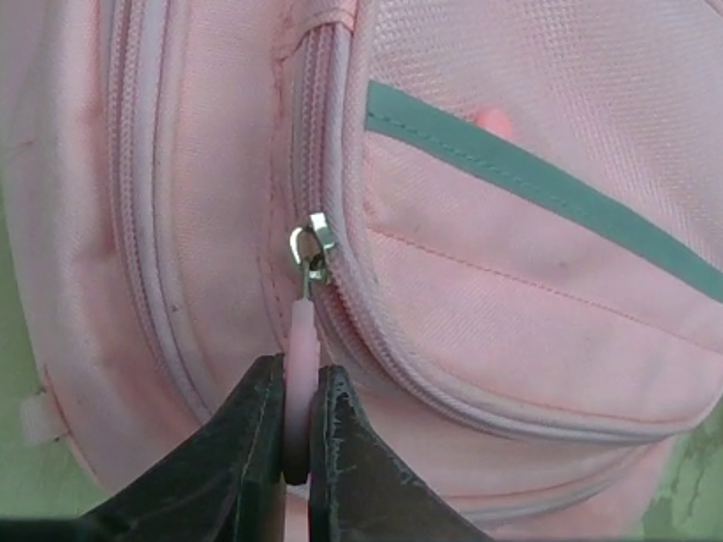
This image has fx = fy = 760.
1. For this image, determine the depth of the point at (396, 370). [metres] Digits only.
0.159
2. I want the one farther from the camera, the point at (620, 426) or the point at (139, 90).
point at (620, 426)
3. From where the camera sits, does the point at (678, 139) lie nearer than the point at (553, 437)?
No
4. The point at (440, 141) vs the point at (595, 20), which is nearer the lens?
point at (440, 141)
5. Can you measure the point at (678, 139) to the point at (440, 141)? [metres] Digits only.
0.101
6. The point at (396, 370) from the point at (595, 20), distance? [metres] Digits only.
0.115
